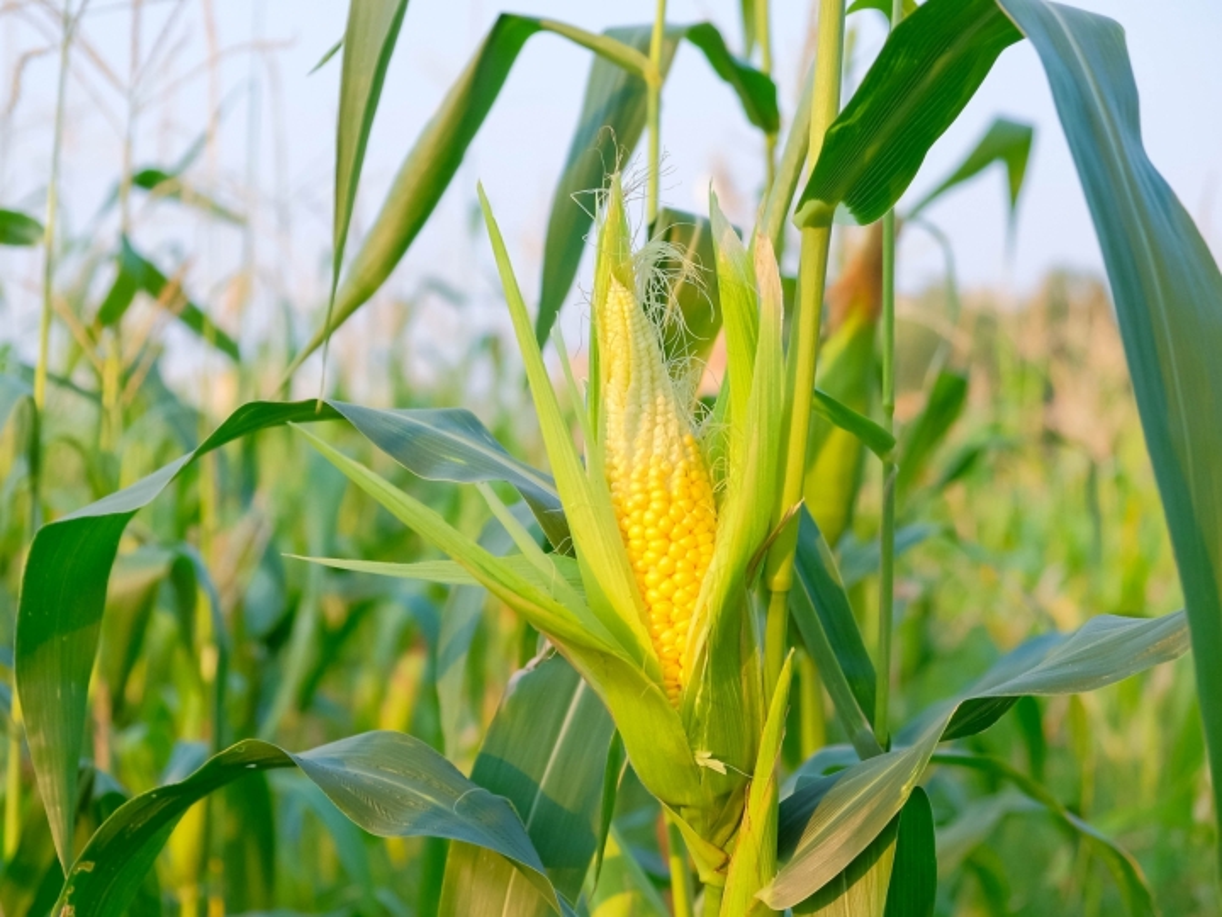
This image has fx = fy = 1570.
**Which has the lower depth value, the green leaf at (97,544) or the corn cob?
[A] the corn cob
[B] the green leaf**
[A]

**Camera-to-ear of corn on stalk at (652,525) range?
[A] 550 millimeters
[B] 1323 millimeters
[C] 853 millimeters
[D] 354 millimeters**
[A]

**What size is the ear of corn on stalk at (652,525) along its longest edge?
[A] 248 millimeters
[B] 505 millimeters**
[A]

